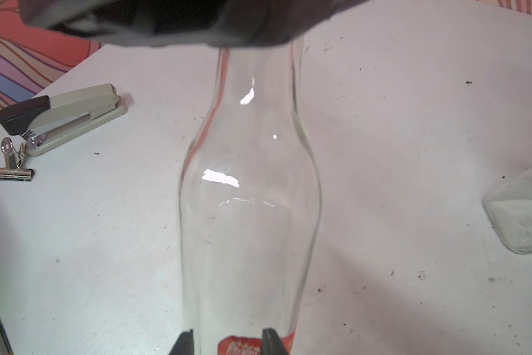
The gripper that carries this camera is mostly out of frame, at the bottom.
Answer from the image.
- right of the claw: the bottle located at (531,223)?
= Yes.
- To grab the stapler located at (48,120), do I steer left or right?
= left
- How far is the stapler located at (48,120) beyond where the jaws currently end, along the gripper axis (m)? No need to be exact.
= 0.28
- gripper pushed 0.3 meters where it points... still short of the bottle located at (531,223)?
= No.
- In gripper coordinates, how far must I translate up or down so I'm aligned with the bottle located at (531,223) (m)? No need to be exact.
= 0.03 down
